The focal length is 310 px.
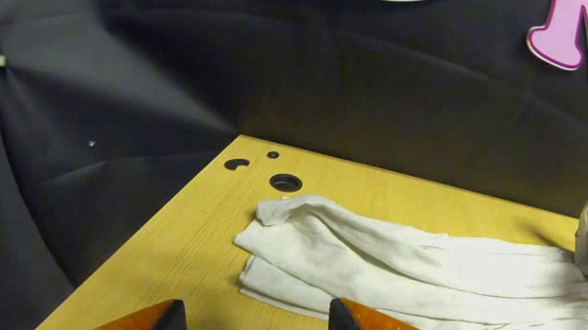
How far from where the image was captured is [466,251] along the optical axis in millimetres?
400

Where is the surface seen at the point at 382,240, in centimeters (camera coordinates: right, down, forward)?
(10.8, 10.3, 34.6)

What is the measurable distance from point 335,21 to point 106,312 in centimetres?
50.2

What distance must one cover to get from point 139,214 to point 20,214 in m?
0.29

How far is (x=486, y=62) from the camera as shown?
36.6 centimetres

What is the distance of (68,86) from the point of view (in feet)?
1.48

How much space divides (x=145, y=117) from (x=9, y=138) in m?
0.30

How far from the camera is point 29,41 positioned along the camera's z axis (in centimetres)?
35.7

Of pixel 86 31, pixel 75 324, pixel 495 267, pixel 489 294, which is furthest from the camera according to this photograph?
pixel 86 31

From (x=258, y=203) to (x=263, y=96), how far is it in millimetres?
251

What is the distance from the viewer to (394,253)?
34.5 cm

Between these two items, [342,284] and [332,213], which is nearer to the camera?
[342,284]

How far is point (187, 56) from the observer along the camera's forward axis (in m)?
0.50

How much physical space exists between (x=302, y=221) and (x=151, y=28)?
458mm

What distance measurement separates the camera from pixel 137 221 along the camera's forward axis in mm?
652

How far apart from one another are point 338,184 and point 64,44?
0.61 meters

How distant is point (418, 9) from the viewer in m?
0.34

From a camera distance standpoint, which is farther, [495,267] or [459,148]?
[459,148]

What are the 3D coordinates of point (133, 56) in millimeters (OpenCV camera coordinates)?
(-304, -243, 491)

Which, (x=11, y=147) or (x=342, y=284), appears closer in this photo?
(x=342, y=284)

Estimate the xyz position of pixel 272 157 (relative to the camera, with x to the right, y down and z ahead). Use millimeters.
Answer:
(-43, -17, 597)

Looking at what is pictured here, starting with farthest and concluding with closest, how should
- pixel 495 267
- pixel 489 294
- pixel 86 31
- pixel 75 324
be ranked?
pixel 86 31
pixel 495 267
pixel 489 294
pixel 75 324

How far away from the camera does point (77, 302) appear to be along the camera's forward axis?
8.76 inches
